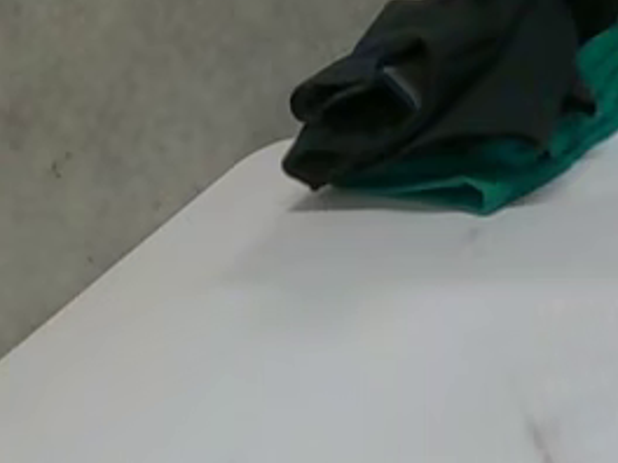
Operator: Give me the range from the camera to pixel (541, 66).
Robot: 0.567m
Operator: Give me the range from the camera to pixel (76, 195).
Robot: 0.829m
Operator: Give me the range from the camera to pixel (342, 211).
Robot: 0.717m
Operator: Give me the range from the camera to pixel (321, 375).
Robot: 0.516m
